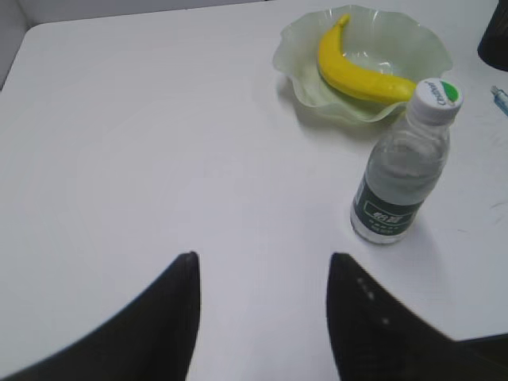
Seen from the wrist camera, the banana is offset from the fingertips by 4.8 inches to the right.
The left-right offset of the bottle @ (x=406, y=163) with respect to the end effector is 4.2 inches to the right.
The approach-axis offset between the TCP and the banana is 14.7 inches.
